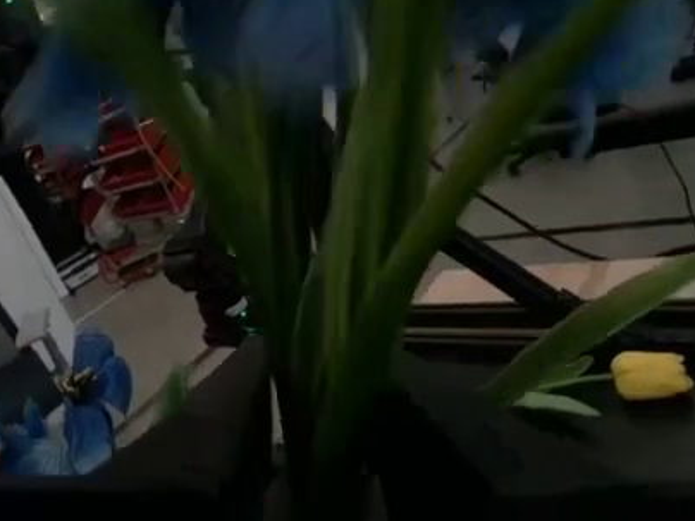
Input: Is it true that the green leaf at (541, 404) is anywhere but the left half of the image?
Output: Yes
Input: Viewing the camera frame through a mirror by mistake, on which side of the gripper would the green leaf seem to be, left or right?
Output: Left
